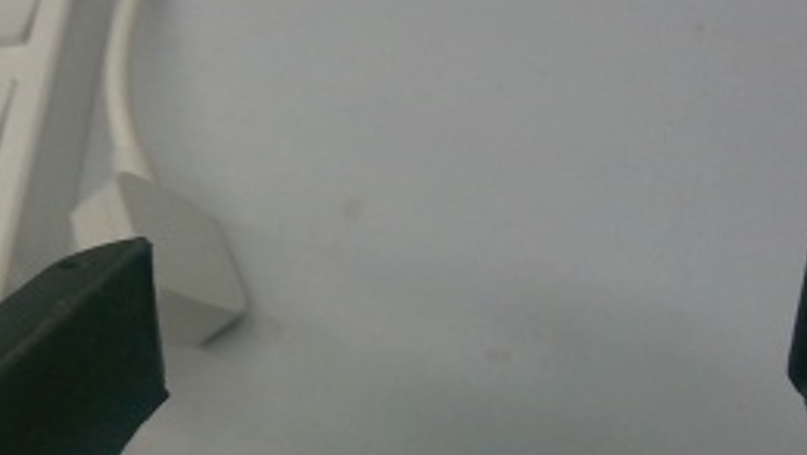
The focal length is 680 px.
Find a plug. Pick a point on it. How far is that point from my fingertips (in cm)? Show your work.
Where the fingertips would meet: pixel (463, 259), depth ≈ 11.2 cm
Plug: pixel (129, 210), depth ≈ 15.1 cm
Forward = object depth − fingertip depth = 15.1 − 11.2 = 3.9 cm
Right of the fingertips ≈ -7.2 cm
Down from the fingertips ≈ -0.9 cm
Straight-line distance = √(forward² + right² + down²) = √(3.9² + (-7.2)² + (-0.9)²) = 8.2 cm
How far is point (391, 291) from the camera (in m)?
0.18
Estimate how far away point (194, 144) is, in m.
0.21
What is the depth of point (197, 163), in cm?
20.4
